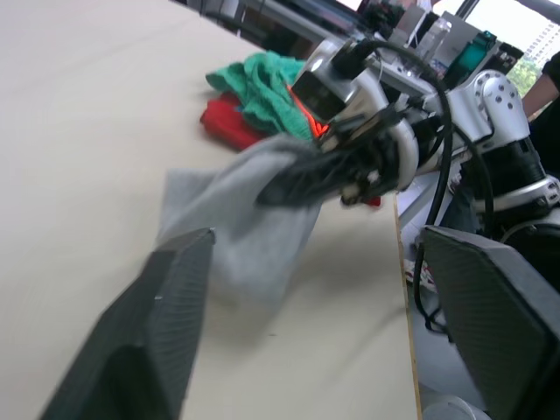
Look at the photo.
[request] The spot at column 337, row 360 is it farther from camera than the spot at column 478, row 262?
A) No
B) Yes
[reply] B
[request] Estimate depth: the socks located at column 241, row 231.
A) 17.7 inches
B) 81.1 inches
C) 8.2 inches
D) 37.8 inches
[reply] C
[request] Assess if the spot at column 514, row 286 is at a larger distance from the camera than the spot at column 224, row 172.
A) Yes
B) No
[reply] B
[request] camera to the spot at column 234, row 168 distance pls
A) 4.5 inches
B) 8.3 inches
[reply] B
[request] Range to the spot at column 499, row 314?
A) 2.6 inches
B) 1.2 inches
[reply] A
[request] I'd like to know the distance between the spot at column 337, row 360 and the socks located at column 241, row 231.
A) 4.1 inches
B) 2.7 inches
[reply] A
